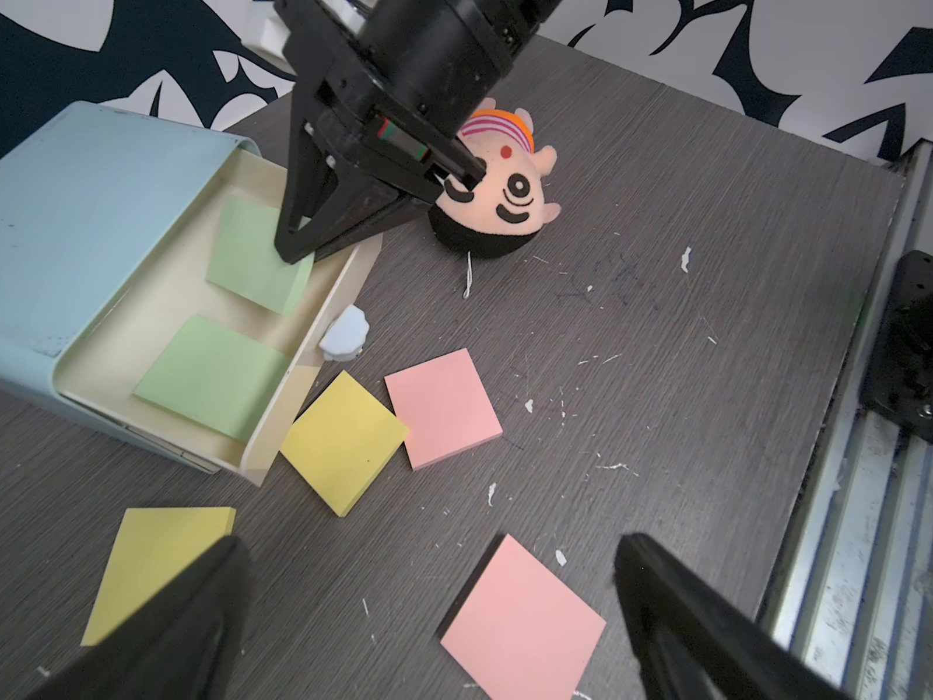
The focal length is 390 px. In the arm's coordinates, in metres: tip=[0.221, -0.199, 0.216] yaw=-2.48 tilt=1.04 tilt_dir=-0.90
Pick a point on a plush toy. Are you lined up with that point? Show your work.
Plush toy: pixel (487, 220)
Where the gripper would land if lowered vertically: (433, 589)
Error right in the picture: about 0.053 m
Error up in the picture: about 0.260 m
Picture right, in the arm's axes = (cos(yaw), sin(yaw)) = (cos(-2.48), sin(-2.48)) = (-0.789, -0.614)
Picture up, in the arm's axes = (-sin(yaw), cos(yaw)) = (0.614, -0.789)
Move = error right * picture right + error up * picture up = 0.053 * (-0.789, -0.614) + 0.260 * (0.614, -0.789) = (0.118, -0.238) m
Goal = tip + move = (0.221, -0.199) + (0.118, -0.238) = (0.339, -0.437) m
Distance to move = sqrt(0.118^2 + (-0.238)^2) = 0.266 m
Lined up (within 0.02 m)? 0.266 >= 0.02, so no
